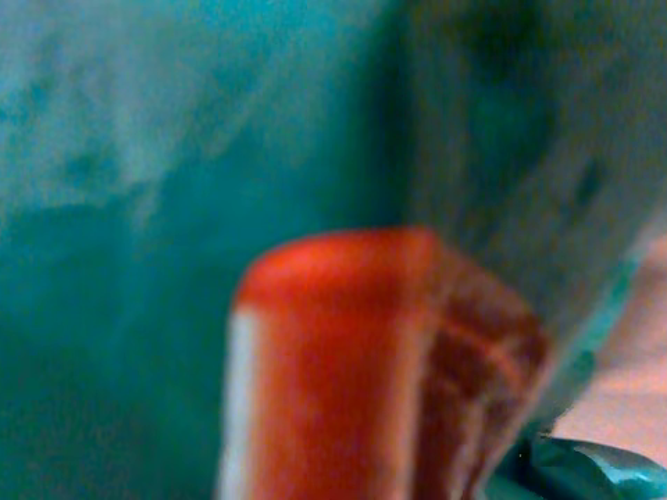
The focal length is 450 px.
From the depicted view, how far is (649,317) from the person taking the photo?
138mm

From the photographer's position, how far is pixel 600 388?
0.495 ft

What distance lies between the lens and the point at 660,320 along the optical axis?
0.138 meters

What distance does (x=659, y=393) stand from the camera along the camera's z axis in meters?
0.148

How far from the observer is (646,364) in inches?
5.69

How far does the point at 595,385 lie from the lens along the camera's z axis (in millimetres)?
151
